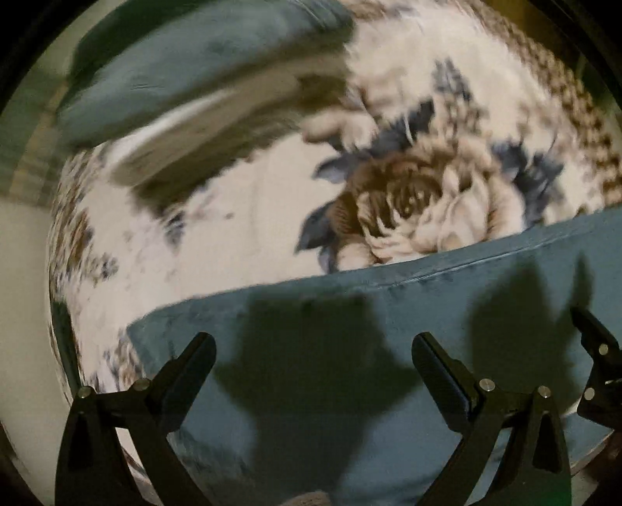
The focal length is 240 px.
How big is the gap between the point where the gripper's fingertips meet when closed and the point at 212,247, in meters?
0.20

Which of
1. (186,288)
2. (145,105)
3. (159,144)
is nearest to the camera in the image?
(145,105)

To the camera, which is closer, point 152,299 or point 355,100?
point 355,100

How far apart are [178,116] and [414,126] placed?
10.78 inches

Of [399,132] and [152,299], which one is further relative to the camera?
[152,299]

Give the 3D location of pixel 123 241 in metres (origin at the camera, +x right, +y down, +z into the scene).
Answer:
(-0.348, -0.042, 0.339)

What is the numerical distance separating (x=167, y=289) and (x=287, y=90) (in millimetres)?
320

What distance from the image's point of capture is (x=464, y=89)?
0.20 metres

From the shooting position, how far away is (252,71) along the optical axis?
19.8cm

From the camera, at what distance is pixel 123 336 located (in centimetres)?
32.7

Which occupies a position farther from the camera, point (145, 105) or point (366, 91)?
point (366, 91)

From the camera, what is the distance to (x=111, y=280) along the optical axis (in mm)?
347

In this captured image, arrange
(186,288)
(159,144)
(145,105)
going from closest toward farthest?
(145,105) < (159,144) < (186,288)

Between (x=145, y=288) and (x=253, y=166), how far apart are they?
257mm

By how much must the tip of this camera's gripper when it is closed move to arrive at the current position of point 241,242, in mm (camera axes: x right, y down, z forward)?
(-81, -60, 138)

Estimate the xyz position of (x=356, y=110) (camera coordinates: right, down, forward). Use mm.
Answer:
(55, -187, 242)

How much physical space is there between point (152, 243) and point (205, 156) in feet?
0.52

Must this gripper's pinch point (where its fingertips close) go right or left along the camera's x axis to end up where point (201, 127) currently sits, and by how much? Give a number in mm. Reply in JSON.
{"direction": "left", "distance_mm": 136}

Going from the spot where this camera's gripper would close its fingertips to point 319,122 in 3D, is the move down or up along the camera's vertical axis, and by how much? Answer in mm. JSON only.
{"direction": "up", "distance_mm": 208}

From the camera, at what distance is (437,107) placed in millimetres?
211

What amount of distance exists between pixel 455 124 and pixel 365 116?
0.364ft

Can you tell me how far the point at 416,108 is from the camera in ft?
0.72

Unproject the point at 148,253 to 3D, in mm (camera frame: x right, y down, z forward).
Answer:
(-260, -16, 316)

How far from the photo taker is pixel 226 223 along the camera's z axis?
0.28 meters

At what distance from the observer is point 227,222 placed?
276mm

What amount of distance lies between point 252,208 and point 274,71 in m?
0.17

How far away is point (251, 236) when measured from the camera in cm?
26.5
